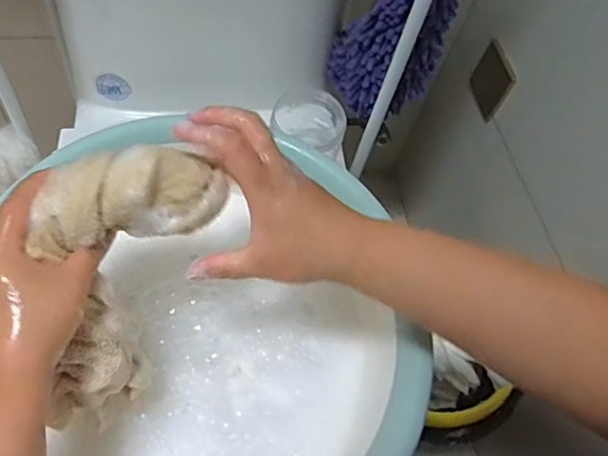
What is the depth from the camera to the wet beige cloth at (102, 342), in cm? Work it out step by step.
Edges: (183, 149), (50, 427)
Real size parallel to the image plane ≈ 21.5 cm
Apparent size = √((183 − 50)² + (427 − 149)²) = 308 px
Focal length ≈ 550 px
Depth = focal length × real size / apparent size = 550 × 21.5 / 308 = 38.4 cm
